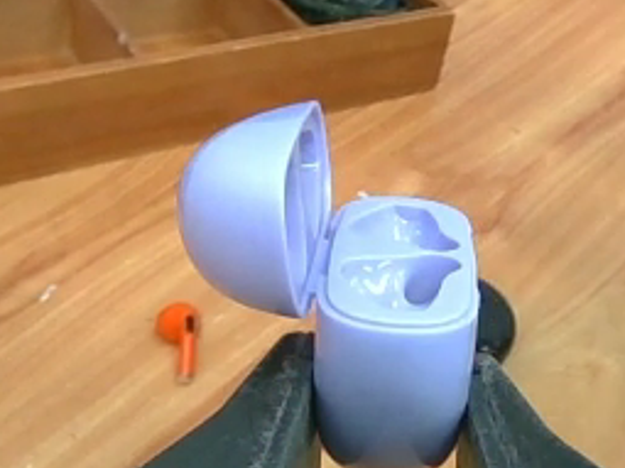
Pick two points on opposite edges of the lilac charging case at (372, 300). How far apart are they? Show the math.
True size ~ 4.7 cm
Edges: (244, 121), (459, 422)
Size in the image = sqrt((459 - 244)**2 + (422 - 121)**2) = 370 px
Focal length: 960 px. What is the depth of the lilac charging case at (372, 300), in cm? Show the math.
Depth = focal length * true size / size in the image = 960 * 4.7 / 370 = 12.2 cm
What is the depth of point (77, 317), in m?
0.361
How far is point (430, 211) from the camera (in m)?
0.128
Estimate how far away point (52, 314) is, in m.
0.359
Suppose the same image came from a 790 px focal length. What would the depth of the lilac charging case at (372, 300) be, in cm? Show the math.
Depth = focal length * true size / size in the image = 790 * 4.7 / 370 = 10.0 cm
